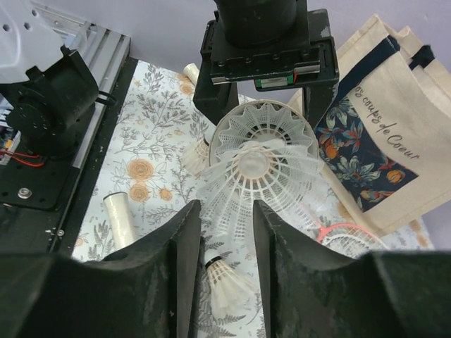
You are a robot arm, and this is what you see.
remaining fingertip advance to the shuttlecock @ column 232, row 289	0.030 m
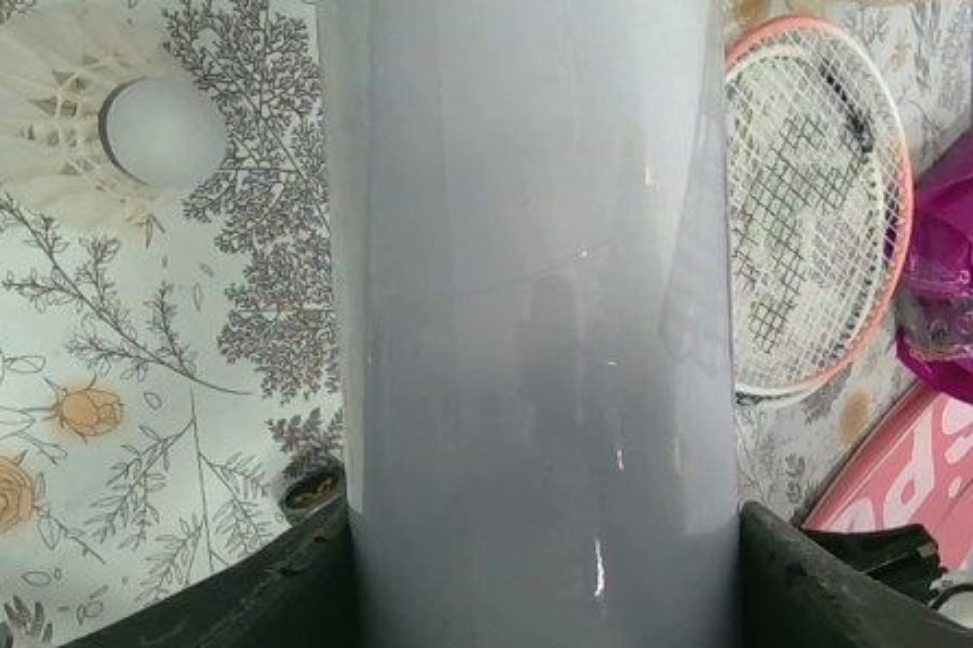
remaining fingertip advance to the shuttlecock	0.150 m
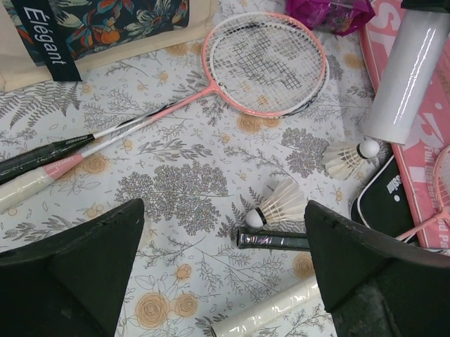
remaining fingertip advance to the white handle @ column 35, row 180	0.118 m
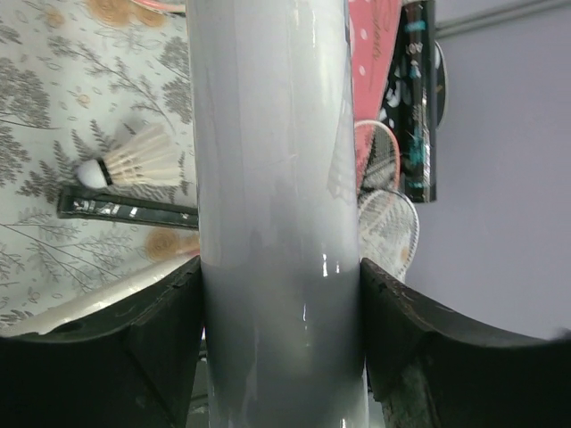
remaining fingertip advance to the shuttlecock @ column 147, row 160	0.160 m
